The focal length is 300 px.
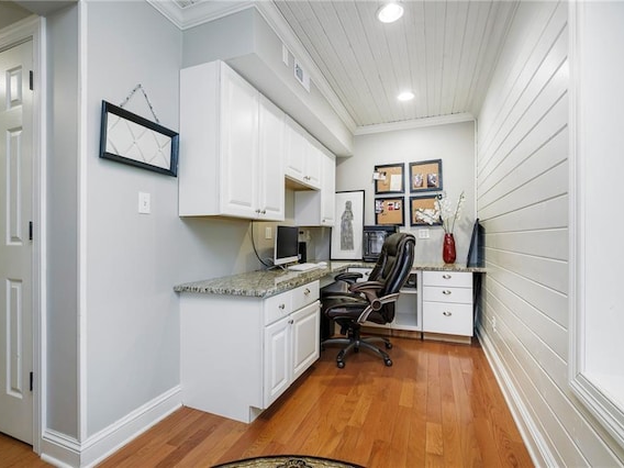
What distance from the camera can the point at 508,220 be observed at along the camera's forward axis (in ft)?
6.72

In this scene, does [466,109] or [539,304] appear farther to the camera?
[466,109]

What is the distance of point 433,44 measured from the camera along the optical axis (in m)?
2.24

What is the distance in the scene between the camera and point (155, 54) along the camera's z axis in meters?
1.76

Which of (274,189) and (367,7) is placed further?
(274,189)

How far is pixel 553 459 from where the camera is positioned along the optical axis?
1.25 metres

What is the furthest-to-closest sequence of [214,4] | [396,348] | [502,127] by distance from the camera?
[396,348] → [502,127] → [214,4]

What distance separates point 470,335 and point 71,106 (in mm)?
3474

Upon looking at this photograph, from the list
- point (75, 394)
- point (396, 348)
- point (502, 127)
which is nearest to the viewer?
point (75, 394)

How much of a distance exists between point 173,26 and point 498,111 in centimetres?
240

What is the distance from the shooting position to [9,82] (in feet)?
5.24

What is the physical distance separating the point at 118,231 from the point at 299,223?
211 centimetres

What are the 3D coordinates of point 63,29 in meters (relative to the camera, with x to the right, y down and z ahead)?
(-1.18, -0.98, 1.43)

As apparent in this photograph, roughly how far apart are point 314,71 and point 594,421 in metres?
2.67

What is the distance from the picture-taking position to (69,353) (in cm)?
141

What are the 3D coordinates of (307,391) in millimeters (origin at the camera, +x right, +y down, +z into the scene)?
(-34, 1088, 2078)

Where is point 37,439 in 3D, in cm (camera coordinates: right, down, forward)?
(-135, 101, 148)

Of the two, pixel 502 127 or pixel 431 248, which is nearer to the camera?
pixel 502 127

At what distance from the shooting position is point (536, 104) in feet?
4.84

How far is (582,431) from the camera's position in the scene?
101 cm

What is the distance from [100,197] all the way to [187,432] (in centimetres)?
133

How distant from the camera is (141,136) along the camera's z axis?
5.36 feet

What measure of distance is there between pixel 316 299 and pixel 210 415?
3.47 ft
